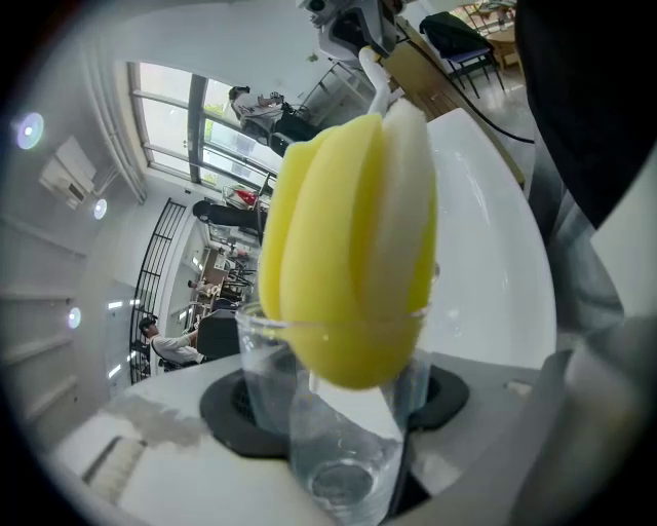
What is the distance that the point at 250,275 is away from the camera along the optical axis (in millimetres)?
3970

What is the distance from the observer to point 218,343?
1.035 m

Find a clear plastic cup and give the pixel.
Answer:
(332,425)

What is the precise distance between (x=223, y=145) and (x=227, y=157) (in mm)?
313

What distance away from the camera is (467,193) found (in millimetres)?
225

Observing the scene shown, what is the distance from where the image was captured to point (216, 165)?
9.614ft

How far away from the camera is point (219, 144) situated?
2367mm

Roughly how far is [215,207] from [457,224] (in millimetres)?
1480

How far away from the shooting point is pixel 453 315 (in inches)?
9.54

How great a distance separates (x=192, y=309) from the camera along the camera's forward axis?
435.4 cm

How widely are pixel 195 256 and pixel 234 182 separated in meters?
3.387

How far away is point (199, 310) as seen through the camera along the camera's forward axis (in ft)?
14.654

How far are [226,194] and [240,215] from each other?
3.367 m

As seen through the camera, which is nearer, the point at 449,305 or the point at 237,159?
the point at 449,305

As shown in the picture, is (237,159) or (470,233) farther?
(237,159)

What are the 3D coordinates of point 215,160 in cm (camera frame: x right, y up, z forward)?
(-291.8, 266.1, 278.0)

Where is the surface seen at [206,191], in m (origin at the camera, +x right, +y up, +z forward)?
(-3.793, 2.316, 3.567)
